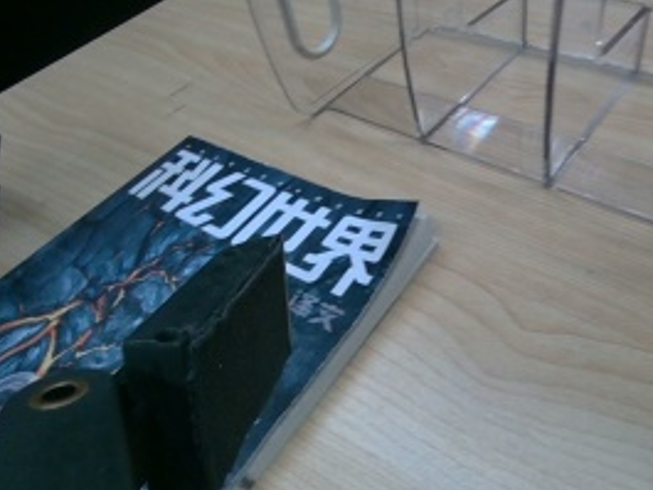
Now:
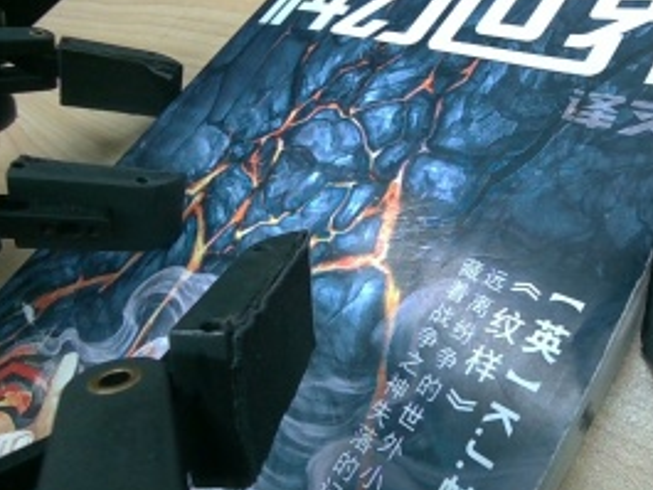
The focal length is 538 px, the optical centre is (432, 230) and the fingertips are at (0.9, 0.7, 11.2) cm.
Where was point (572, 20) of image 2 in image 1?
[313, 244]
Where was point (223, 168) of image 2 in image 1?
[77, 303]
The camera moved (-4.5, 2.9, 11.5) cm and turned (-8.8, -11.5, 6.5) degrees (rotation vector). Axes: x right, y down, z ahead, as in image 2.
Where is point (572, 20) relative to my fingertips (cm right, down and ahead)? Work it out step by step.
In image 1: (313, 244)
Lens distortion: small
Corrected for the turn = (313, 244) rotated by (8.8, 11.5, -6.5) degrees = (420, 169)
Shift in x = 420 - 572 = -152 px
Pixels from centre = 420 - 432 = -12 px
Depth = (focal length × move right - pixels from centre × move ahead) / shift = (538 × (-4.5) - (-12) × 11.5) / (-152) = (-2421 - (-138)) / (-152) = -2283 / (-152) = 15.0 cm
Right of the camera = (x - centre x) × depth / focal length = (572 - 432) × 15.0 / 538 = 3.9 cm
Down from the camera = (y - centre y) × depth / focal length = (20 - 230) × 15.0 / 538 = -5.9 cm
Offset = (right, down, depth) - fingertips = (3.9, -5.9, 15.0) - (0.9, 0.7, 11.2) = (3.0, -6.6, 3.8) cm
Between the fingers? no
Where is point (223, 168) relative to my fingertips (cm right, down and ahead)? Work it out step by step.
In image 1: (77, 303)
Lens distortion: small
Corrected for the turn = (77, 303) rotated by (8.8, 11.5, -6.5) degrees = (223, 246)
Shift in y = 246 - 168 = 78 px
Pixels from centre = 246 - 230 = 16 px
Depth = (focal length × move down - pixels from centre × move ahead) / shift = (538 × 2.9 - 16 × 11.5) / 78 = (1560.2 - 184) / 78 = 1376.2 / 78 = 17.6 cm
Right of the camera = (x - centre x) × depth / focal length = (223 - 432) × 17.6 / 538 = -6.8 cm
Down from the camera = (y - centre y) × depth / focal length = (168 - 230) × 17.6 / 538 = -2.0 cm
Offset = (right, down, depth) - fingertips = (-6.8, -2.0, 17.6) - (0.9, 0.7, 11.2) = (-7.7, -2.7, 6.4) cm
Between the fingers? no
